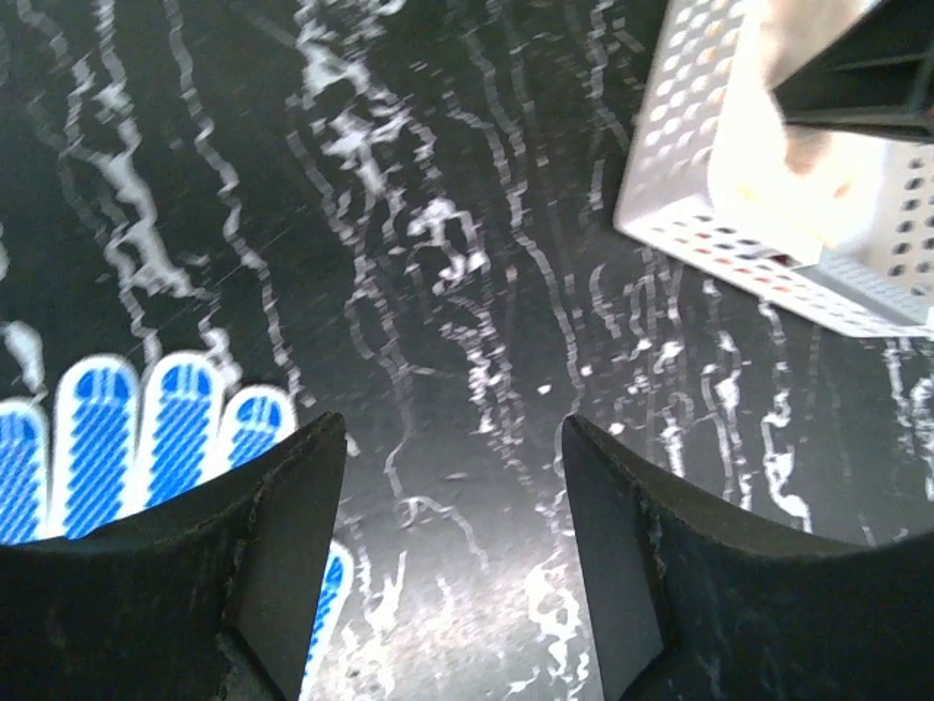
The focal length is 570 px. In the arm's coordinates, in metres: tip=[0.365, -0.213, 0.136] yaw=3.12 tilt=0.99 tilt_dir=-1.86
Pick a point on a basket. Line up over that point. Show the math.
Basket: pixel (873, 295)
Spot straight below the gripper: (357, 413)
Error right in the image ~ 0.219 m
Error up in the image ~ 0.053 m
Image right, in the arm's axes = (cos(yaw), sin(yaw)) = (cos(3.12), sin(3.12)) = (-1.000, 0.022)
Image up, in the arm's axes = (-sin(yaw), cos(yaw)) = (-0.022, -1.000)
Move = error right * image right + error up * image up = 0.219 * (-1.000, 0.022) + 0.053 * (-0.022, -1.000) = (-0.220, -0.048) m
Target = tip + move = (0.365, -0.213) + (-0.220, -0.048) = (0.145, -0.261) m
Distance to move = sqrt((-0.220)**2 + (-0.048)**2) = 0.225 m
Lined up before moving (within 0.02 m)? 0.225 >= 0.02, so no
